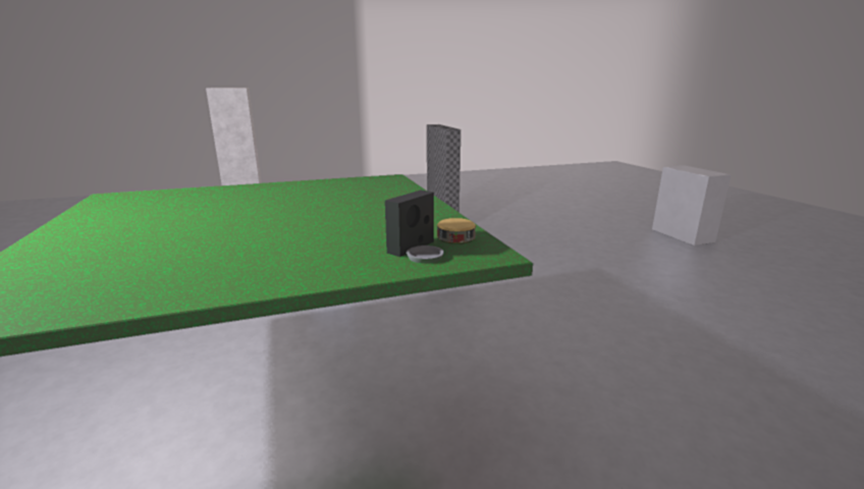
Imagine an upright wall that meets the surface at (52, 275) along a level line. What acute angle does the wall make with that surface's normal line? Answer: 0°
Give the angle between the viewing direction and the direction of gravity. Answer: 70°
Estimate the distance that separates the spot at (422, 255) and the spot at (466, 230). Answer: 12.1 centimetres
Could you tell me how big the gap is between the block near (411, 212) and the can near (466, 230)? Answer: 1.3 centimetres
